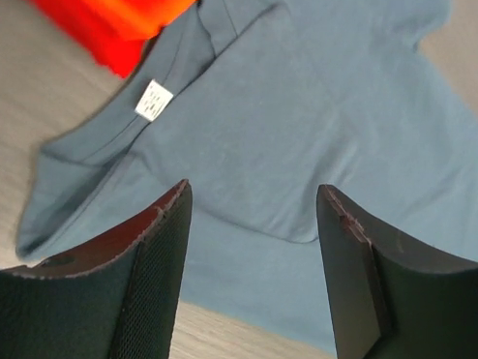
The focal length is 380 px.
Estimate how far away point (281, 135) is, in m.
0.365
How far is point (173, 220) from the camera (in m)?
0.112
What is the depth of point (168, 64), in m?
0.296
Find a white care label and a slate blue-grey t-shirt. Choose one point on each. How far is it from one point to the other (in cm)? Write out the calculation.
White care label: pixel (156, 97), depth: about 29.0 cm
Slate blue-grey t-shirt: pixel (300, 81), depth: about 37.0 cm
Gap across the image: about 12.0 cm
Depth gap = 37.0 - 29.0 = 8.0 cm
Distance = sqrt(gap across the image^2 + depth gap^2) = sqrt(12.0^2 + 8.0^2) = 14.4 cm
